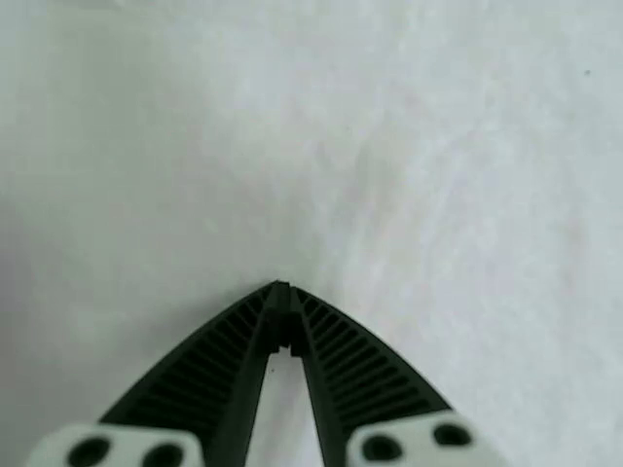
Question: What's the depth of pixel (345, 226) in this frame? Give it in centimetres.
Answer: 14.0 cm

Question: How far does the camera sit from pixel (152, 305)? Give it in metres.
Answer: 0.140 m

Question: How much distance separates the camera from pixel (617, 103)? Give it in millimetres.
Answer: 147 mm

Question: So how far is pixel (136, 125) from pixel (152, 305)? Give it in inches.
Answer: 2.2 in

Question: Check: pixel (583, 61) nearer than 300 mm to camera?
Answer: yes

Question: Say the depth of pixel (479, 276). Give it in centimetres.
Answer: 14.4 cm

